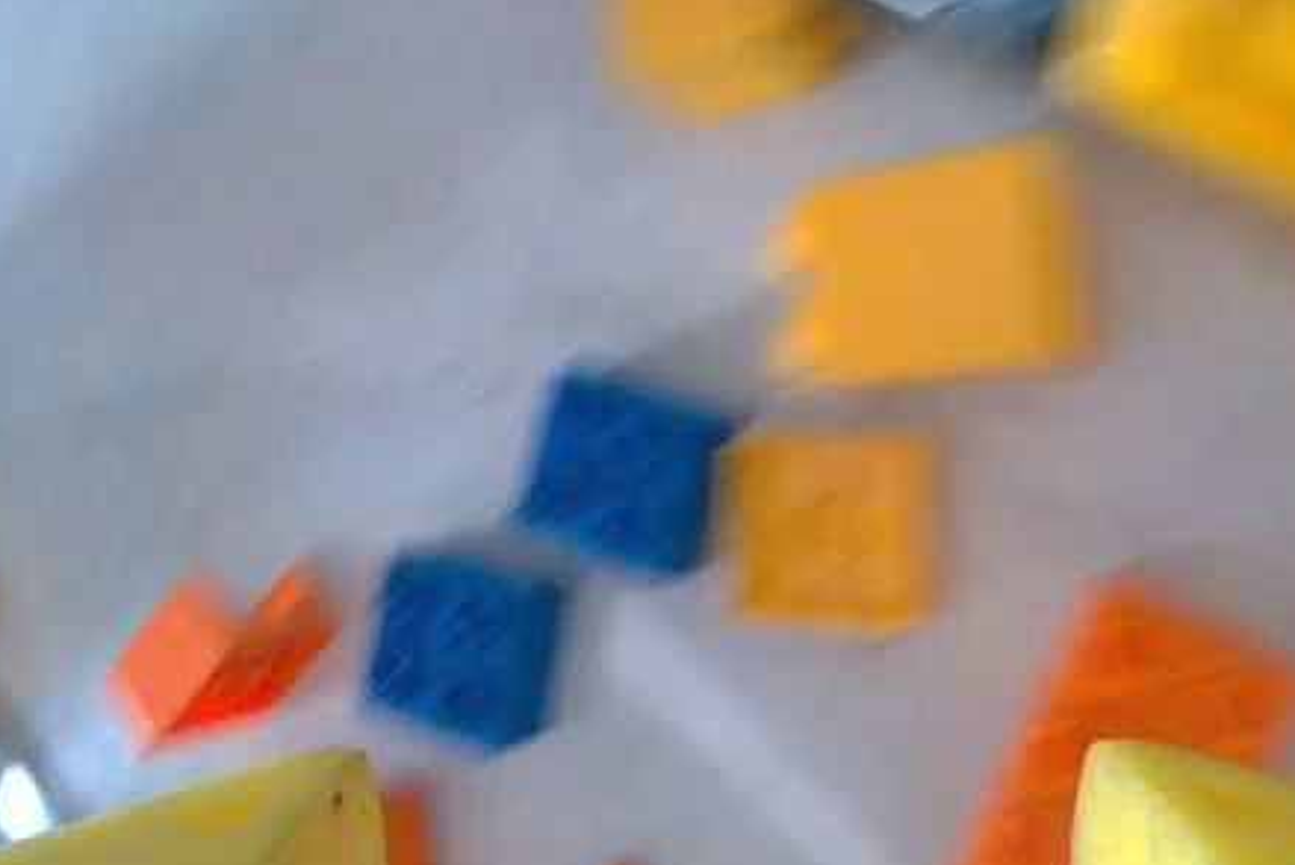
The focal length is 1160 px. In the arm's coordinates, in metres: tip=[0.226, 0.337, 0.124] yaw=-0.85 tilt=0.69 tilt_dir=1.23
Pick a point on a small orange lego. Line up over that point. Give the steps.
Small orange lego: at (1148, 674)
Spot straight below the gripper: (972, 654)
Gap right in the picture ~ 0.028 m
Gap up in the picture ~ 0.000 m
Picture right, in the arm's axes = (cos(yaw), sin(yaw)) = (cos(-0.85), sin(-0.85)) = (0.660, -0.751)
Picture up, in the arm's axes = (-sin(yaw), cos(yaw)) = (0.751, 0.660)
Move = gap right * picture right + gap up * picture up = 0.028 * (0.660, -0.751) + 0.000 * (0.751, 0.660) = (0.018, -0.021) m
Target = tip + move = (0.226, 0.337) + (0.018, -0.021) = (0.244, 0.316) m
Distance to move = sqrt(0.018**2 + (-0.021)**2) = 0.028 m
Lined up already (within 0.02 m)? 0.028 >= 0.02, so no
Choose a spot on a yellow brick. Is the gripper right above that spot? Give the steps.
Yellow brick: at (939, 264)
Spot straight below the gripper: (972, 654)
Gap right in the picture ~ 0.003 m
Gap up in the picture ~ 0.060 m
Picture right, in the arm's axes = (cos(yaw), sin(yaw)) = (cos(-0.85), sin(-0.85)) = (0.660, -0.751)
Picture up, in the arm's axes = (-sin(yaw), cos(yaw)) = (0.751, 0.660)
Move = gap right * picture right + gap up * picture up = 0.003 * (0.660, -0.751) + 0.060 * (0.751, 0.660) = (0.047, 0.037) m
Target = tip + move = (0.226, 0.337) + (0.047, 0.037) = (0.273, 0.374) m
Distance to move = sqrt(0.047**2 + 0.037**2) = 0.060 m
Lined up (within 0.02 m)? 0.060 >= 0.02, so no
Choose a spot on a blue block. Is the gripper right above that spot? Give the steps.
Blue block: at (461, 662)
Spot straight below the gripper: (972, 654)
Gap right in the picture ~ -0.091 m
Gap up in the picture ~ -0.002 m
Picture right, in the arm's axes = (cos(yaw), sin(yaw)) = (cos(-0.85), sin(-0.85)) = (0.660, -0.751)
Picture up, in the arm's axes = (-sin(yaw), cos(yaw)) = (0.751, 0.660)
Move = gap right * picture right + gap up * picture up = -0.091 * (0.660, -0.751) + (-0.002) * (0.751, 0.660) = (-0.062, 0.067) m
Target = tip + move = (0.226, 0.337) + (-0.062, 0.067) = (0.164, 0.404) m
Distance to move = sqrt((-0.062)**2 + 0.067**2) = 0.091 m
Lined up (within 0.02 m)? 0.091 >= 0.02, so no
